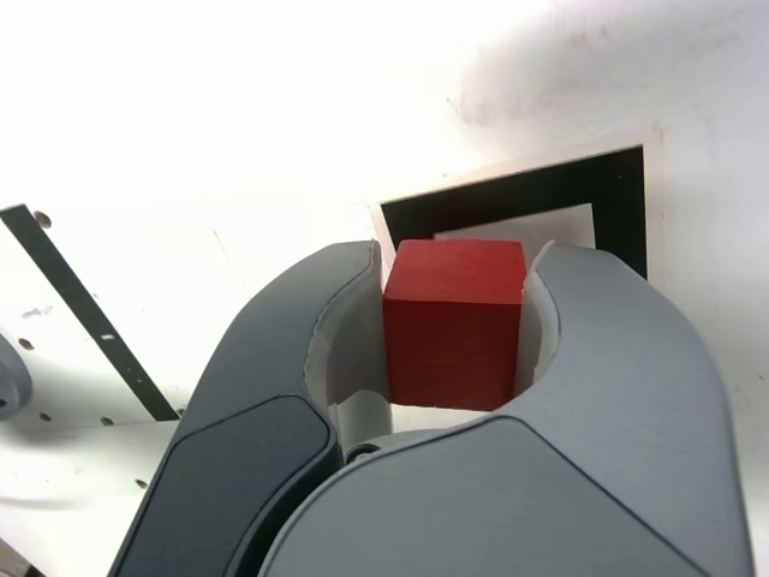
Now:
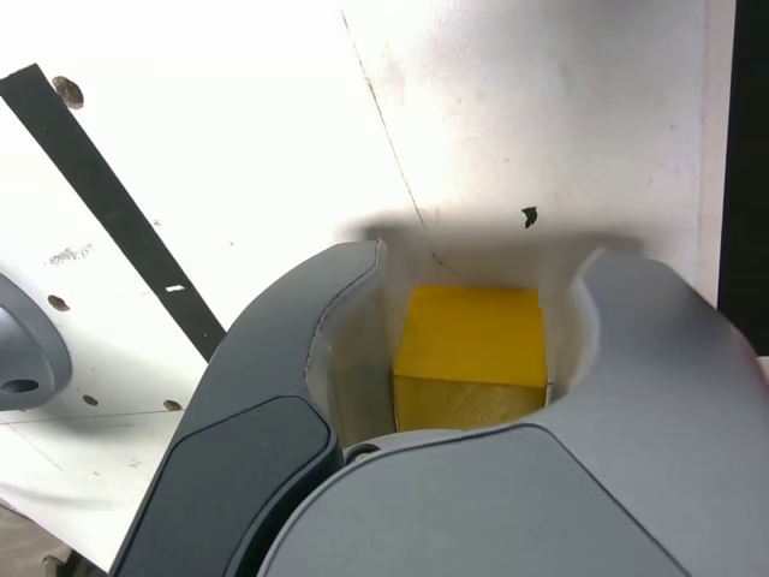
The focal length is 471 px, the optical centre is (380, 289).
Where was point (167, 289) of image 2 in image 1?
[102, 337]
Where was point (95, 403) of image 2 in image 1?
[48, 419]
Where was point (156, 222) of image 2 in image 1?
[95, 295]
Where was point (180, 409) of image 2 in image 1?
[114, 423]
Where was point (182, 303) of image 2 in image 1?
[112, 347]
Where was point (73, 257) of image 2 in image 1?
[39, 314]
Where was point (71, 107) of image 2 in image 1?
[43, 227]
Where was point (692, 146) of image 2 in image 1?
[385, 272]
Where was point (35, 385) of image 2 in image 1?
[4, 403]
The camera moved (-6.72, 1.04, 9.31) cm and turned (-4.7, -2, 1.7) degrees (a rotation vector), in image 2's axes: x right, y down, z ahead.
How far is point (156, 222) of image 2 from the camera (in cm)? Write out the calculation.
Match in image 1: (95, 295)
Lens distortion: small
Corrected for the turn = (95, 295) rotated by (4.7, 2, -1.7) degrees = (116, 265)
Disparity in y = 265 − 222 = 43 px
Pixels from centre = 265 − 289 = -24 px
Depth = (focal length × move down − pixels from centre × move ahead) / disparity = (471 × 1.04 − (-24) × 9.31) / 43 = (489.84 − (-223.44)) / 43 = 713.28 / 43 = 16.6 cm
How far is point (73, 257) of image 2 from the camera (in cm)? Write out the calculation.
Match in image 1: (39, 314)
Lens distortion: small
Corrected for the turn = (39, 314) rotated by (4.7, 2, -1.7) degrees = (64, 285)
Disparity in y = 285 − 257 = 28 px
Pixels from centre = 285 − 289 = -4 px
Depth = (focal length × move down − pixels from centre × move ahead) / disparity = (471 × 1.04 − (-4) × 9.31) / 28 = (489.84 − (-37.24)) / 28 = 527.08 / 28 = 18.8 cm
